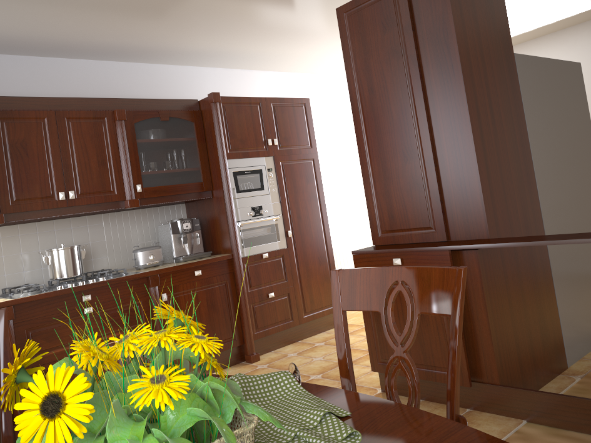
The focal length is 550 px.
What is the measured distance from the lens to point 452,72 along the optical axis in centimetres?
267

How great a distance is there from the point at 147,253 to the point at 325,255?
5.11ft

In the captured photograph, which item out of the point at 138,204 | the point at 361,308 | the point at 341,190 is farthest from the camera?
the point at 341,190

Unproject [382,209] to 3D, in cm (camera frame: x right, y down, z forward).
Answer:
(49, -7, 310)

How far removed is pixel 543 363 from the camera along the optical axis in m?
2.87

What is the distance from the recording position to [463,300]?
98 cm

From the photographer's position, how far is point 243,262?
4.27 meters

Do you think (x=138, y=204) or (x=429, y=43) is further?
(x=138, y=204)

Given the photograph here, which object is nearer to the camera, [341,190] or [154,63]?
[154,63]

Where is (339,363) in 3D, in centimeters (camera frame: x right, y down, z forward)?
(9, 30, 119)

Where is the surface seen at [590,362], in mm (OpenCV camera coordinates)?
(1617, 772, 3070)

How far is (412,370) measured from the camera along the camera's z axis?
42.4 inches

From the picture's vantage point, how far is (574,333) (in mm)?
3133

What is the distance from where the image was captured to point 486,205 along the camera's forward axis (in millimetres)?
2656

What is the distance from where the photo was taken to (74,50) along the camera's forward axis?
12.9ft

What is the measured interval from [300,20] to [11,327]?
276cm

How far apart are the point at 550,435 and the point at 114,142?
3.07 metres

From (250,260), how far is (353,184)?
2047 mm

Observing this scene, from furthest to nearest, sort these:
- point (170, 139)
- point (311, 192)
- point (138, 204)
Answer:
point (311, 192) > point (170, 139) > point (138, 204)

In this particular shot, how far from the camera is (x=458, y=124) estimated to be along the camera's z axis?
268 centimetres

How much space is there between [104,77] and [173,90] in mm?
590

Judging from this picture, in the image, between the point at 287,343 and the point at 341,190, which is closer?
the point at 287,343

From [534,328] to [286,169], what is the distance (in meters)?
2.41
